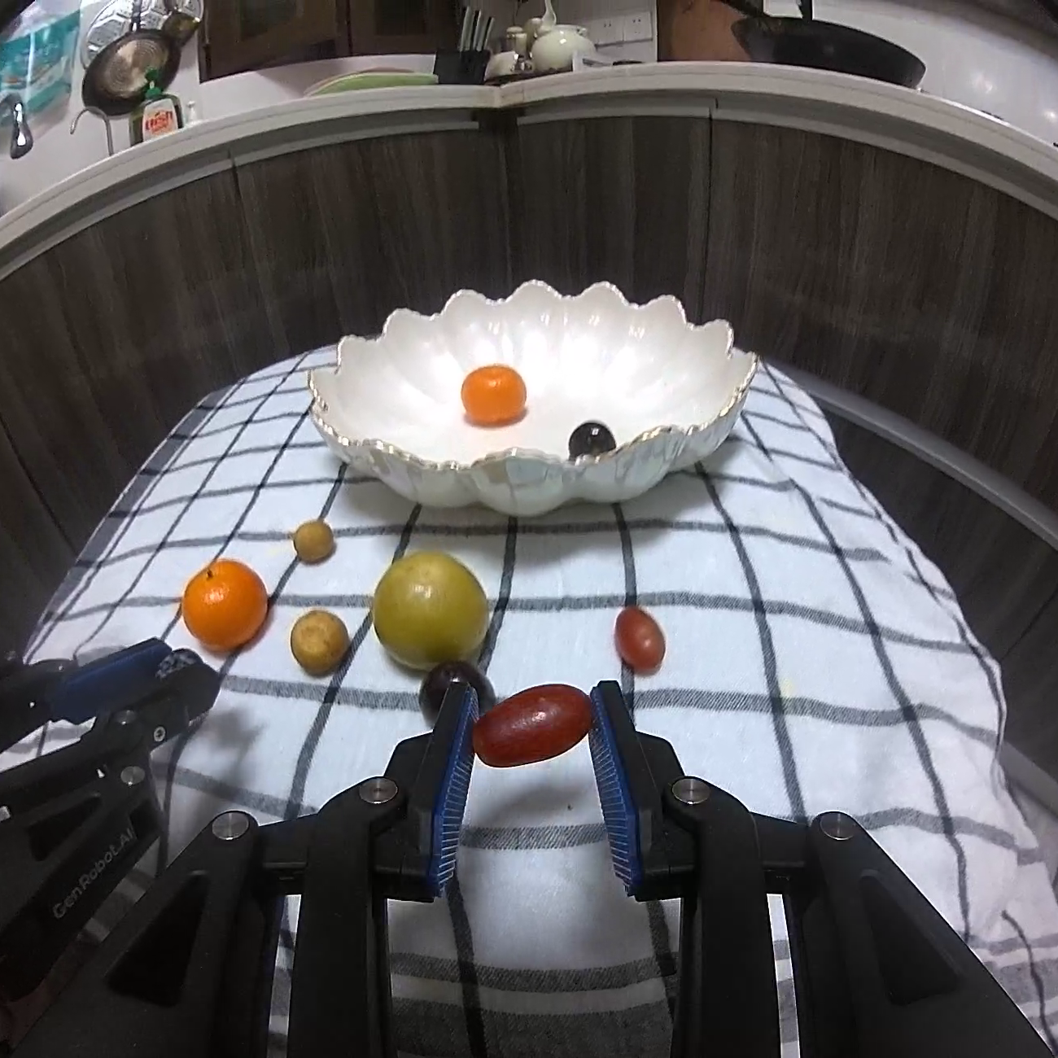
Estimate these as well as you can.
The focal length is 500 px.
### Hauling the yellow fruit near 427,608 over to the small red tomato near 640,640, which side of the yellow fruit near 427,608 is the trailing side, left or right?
Left.

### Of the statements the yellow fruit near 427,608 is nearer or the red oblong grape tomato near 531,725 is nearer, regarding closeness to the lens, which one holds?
The red oblong grape tomato is nearer.

